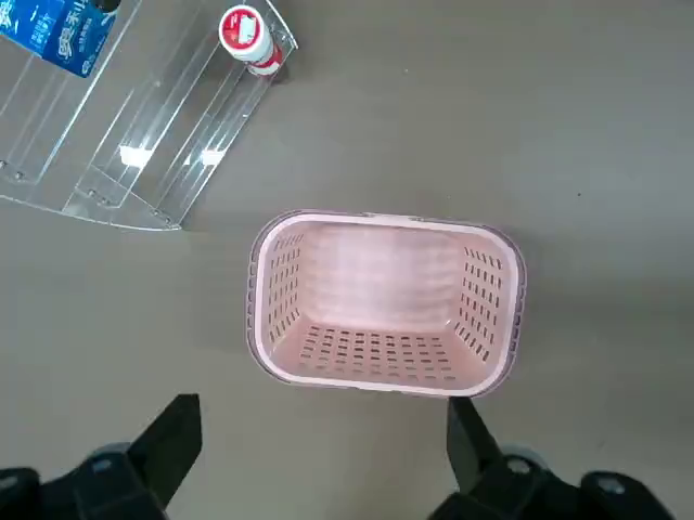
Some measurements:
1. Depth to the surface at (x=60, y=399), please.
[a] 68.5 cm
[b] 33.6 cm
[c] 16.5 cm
a
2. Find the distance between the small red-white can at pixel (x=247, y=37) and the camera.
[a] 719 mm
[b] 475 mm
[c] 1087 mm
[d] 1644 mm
b
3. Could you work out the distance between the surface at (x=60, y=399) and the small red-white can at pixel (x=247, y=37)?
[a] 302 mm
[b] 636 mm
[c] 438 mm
b
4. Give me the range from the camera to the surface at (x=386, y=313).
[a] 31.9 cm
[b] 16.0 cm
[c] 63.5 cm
c
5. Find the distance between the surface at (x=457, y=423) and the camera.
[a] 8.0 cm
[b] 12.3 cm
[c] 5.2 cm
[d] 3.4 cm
b
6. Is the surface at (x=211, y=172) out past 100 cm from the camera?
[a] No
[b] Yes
a
